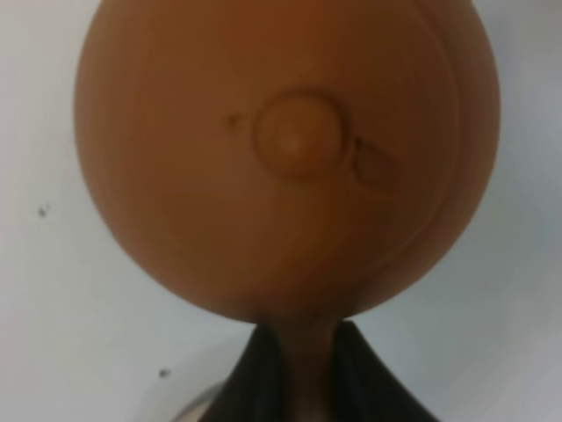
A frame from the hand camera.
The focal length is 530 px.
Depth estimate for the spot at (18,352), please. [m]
0.187
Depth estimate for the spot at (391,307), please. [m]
0.225
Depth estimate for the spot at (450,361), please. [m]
0.243
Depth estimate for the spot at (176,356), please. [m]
0.206
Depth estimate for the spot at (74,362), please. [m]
0.194
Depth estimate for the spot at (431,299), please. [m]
0.230
